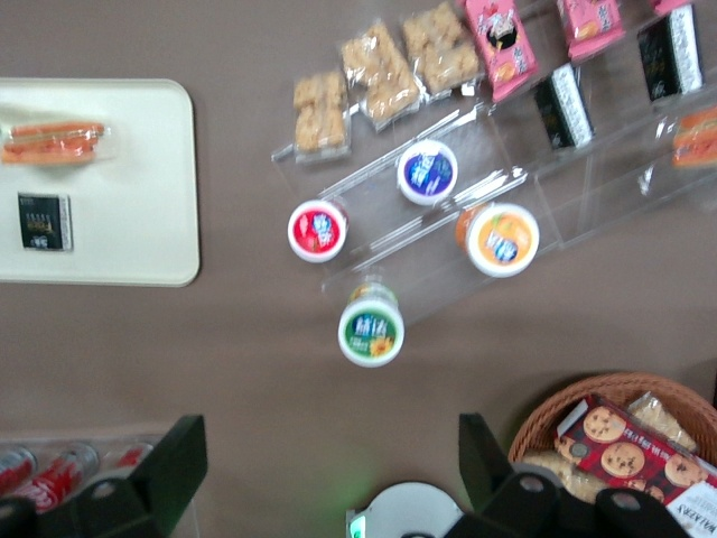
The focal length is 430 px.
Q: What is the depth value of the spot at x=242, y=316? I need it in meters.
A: 0.604
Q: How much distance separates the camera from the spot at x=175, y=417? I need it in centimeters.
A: 63.3
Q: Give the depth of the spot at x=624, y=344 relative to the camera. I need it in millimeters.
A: 585
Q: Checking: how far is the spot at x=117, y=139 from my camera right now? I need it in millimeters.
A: 567
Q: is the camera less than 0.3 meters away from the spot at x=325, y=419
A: no
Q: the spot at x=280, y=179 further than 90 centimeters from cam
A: no
